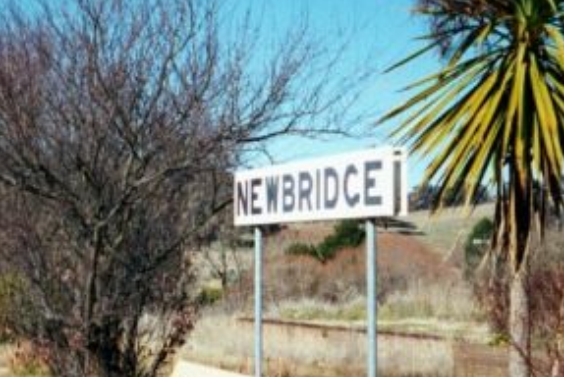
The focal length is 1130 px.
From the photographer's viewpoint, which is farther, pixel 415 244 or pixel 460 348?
pixel 415 244

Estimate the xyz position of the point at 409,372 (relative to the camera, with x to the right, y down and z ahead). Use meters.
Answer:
(1.91, 2.79, 17.54)

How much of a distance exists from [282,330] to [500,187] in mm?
15409

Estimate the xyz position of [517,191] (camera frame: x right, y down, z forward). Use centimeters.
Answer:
(141, 2, 709)

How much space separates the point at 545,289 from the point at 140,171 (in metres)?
4.78

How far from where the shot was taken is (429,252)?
41533mm

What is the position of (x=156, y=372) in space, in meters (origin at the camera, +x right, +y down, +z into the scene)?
(-1.48, 2.16, 13.21)

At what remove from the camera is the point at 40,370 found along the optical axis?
17.6m

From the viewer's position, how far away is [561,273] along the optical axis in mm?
15139

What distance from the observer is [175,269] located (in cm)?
1272

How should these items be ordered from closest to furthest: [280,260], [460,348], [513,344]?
[513,344]
[460,348]
[280,260]

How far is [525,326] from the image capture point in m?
6.89

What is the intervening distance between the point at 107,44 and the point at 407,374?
760 cm

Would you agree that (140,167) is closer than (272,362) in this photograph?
Yes

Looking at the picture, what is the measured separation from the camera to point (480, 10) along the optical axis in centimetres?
739

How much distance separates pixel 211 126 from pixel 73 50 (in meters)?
1.78

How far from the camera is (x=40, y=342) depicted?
12811mm

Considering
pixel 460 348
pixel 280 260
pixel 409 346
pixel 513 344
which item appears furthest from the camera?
pixel 280 260

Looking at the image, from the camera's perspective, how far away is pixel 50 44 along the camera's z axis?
13.2 m

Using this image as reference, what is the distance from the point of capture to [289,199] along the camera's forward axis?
10447mm

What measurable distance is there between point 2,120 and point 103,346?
279cm

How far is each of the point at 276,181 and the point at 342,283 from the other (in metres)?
23.6

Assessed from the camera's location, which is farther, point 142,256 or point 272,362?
point 272,362
